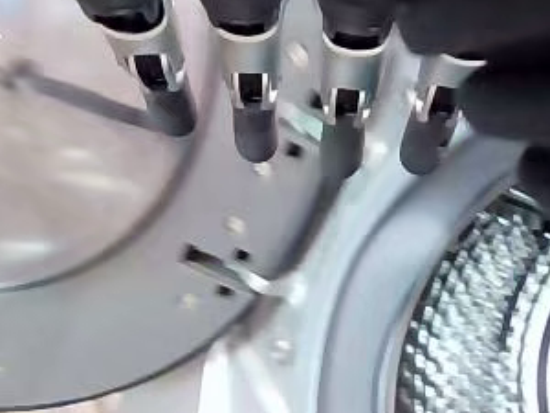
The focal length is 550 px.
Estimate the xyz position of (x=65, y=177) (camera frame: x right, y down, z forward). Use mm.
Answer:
(-85, -12, 244)

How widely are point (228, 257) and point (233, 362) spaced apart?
0.069 meters

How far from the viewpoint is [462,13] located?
6.3 centimetres

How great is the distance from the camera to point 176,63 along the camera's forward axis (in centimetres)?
14.4

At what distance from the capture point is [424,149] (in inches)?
6.28

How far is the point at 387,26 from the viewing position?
0.123m

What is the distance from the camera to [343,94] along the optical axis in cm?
15.4

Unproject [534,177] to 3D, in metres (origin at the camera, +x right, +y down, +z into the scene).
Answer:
(0.032, -0.004, 0.065)

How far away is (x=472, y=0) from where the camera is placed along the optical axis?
0.061 metres

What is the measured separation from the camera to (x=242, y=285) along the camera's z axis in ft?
0.995

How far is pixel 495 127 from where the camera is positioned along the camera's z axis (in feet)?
0.218

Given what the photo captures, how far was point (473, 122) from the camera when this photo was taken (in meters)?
0.071

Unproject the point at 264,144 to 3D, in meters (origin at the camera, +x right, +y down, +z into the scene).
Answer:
(-0.003, -0.019, 0.171)
